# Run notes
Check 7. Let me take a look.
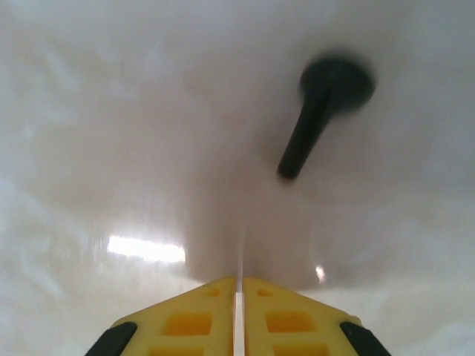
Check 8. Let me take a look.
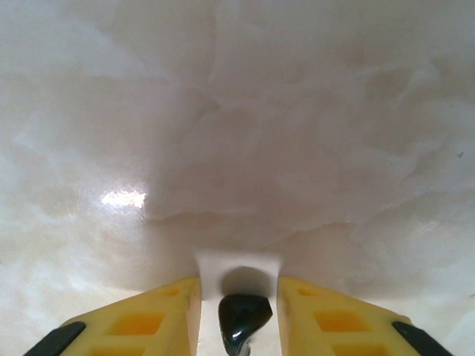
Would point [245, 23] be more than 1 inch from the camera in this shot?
Yes
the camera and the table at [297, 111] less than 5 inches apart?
Yes
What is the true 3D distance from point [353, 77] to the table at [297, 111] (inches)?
0.6 inches
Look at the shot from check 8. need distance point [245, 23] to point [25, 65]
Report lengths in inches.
2.0 inches
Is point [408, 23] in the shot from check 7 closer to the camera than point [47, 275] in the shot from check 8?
Yes
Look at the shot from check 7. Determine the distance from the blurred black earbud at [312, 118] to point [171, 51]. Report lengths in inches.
1.5 inches
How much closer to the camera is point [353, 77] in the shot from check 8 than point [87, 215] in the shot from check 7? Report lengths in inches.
1.0 inches
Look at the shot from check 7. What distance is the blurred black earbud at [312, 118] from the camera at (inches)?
2.8 inches
